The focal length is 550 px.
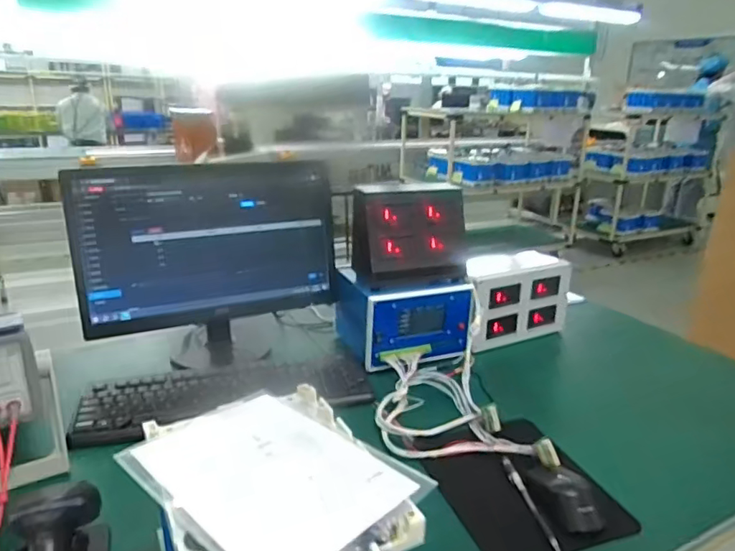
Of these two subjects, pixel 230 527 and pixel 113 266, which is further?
pixel 113 266

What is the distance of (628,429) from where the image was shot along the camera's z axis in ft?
3.807

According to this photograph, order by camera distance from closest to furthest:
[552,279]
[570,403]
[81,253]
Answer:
[81,253] < [552,279] < [570,403]

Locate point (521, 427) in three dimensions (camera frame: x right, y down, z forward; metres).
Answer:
(0.234, 0.230, 0.833)

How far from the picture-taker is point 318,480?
0.466m

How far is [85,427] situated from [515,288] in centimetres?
75.7

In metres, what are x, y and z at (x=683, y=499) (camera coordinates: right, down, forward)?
(0.629, 0.446, 1.090)

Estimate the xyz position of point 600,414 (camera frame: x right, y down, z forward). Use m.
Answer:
(0.512, 0.305, 1.205)

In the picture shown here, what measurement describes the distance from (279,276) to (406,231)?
0.810 ft

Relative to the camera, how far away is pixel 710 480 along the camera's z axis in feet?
3.405

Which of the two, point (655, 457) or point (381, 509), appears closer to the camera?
point (381, 509)

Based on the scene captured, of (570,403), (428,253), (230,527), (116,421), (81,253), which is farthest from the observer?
(570,403)

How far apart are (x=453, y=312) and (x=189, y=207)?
487 mm

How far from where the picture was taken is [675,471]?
110.4 centimetres

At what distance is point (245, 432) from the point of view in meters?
0.514

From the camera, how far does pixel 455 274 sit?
0.990 meters

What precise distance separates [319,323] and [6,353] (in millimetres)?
601

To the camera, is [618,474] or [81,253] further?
[618,474]

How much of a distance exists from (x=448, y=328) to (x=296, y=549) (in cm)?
61.6

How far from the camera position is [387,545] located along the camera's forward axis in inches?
16.57

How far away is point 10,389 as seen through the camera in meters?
0.630

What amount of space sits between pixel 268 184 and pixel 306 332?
1.028 feet

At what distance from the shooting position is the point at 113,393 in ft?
2.719
